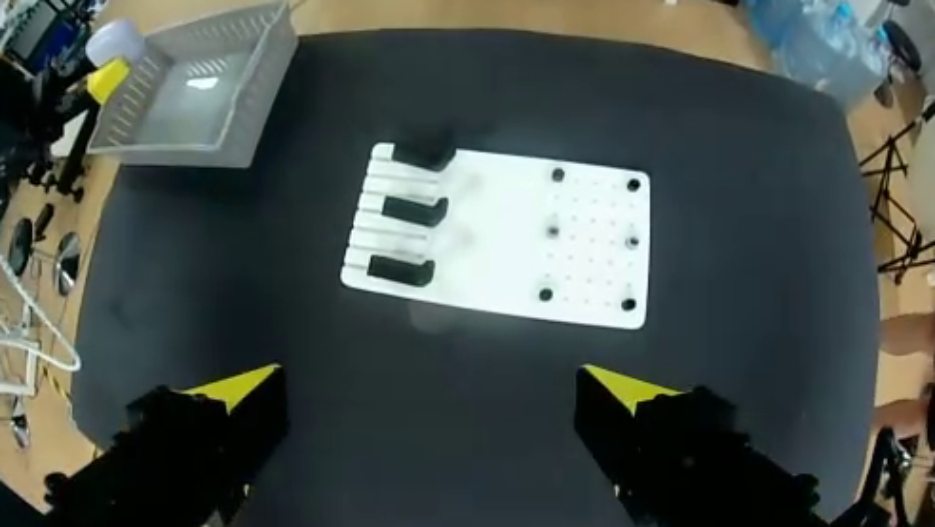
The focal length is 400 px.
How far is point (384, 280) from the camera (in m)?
0.386
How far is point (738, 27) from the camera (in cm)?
128.4
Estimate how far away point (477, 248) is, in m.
0.381
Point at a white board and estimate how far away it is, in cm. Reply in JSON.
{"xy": [529, 244], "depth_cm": 37.5}
